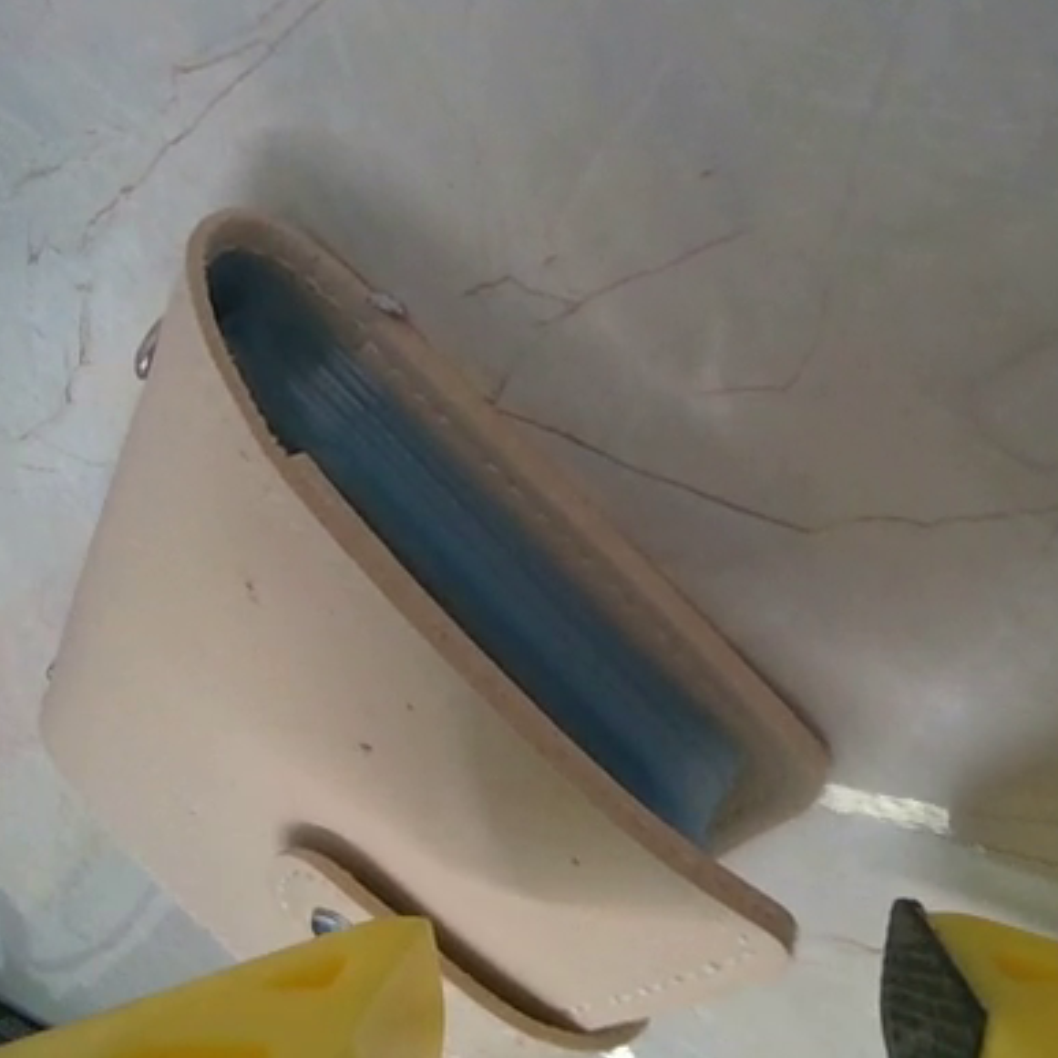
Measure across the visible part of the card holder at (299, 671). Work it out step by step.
Actual size ~ 7.4 cm
Opposite edges: (127, 440), (683, 1005)
Size in pixels = sqrt((683 - 127)**2 + (1005 - 440)**2) = 793 px
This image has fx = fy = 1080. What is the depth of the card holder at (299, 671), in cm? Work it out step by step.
Distance = focal length * actual size / size in pixels = 1080 * 7.4 / 793 = 10.1 cm
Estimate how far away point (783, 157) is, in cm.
7.0
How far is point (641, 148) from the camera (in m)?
0.075
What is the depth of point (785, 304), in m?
0.076
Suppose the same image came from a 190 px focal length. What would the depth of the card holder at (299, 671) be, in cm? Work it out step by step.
Distance = focal length * actual size / size in pixels = 190 * 7.4 / 793 = 1.8 cm
